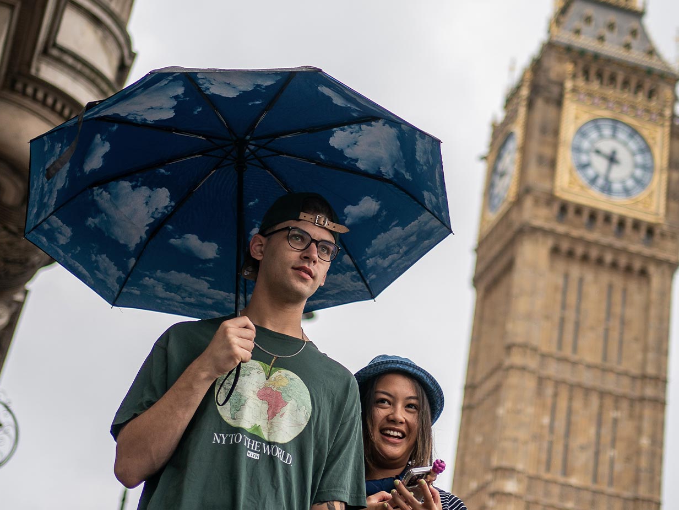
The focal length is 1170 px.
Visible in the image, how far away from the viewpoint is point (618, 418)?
46.2m

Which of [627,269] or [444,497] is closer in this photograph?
[444,497]

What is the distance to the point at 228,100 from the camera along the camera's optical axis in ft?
10.2

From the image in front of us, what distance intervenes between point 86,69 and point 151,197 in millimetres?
6378

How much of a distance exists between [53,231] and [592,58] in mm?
48190

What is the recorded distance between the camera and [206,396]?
270 centimetres

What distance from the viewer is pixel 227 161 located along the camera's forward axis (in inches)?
131

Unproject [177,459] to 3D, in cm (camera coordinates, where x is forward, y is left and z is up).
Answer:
(266, 37, -46)

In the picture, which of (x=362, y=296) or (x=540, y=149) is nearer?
(x=362, y=296)

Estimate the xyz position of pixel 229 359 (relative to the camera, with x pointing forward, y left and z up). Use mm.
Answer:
(2554, 240, -228)

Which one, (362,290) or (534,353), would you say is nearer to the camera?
(362,290)

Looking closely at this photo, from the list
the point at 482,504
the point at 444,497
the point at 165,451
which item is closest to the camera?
the point at 165,451

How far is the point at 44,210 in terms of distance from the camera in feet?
10.5

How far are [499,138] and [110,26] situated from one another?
43.3 metres

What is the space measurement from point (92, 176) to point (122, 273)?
0.31m

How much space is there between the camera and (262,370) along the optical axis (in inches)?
108

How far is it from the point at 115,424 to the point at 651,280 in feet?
154

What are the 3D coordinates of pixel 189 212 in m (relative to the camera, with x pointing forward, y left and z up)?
(3.35, 0.43, 0.12)

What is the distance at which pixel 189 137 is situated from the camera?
3.24 metres

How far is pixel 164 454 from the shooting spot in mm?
2610

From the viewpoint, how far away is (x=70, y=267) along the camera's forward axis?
10.9 feet

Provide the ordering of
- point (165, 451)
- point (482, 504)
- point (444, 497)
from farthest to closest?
1. point (482, 504)
2. point (444, 497)
3. point (165, 451)

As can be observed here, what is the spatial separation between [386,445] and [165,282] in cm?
80
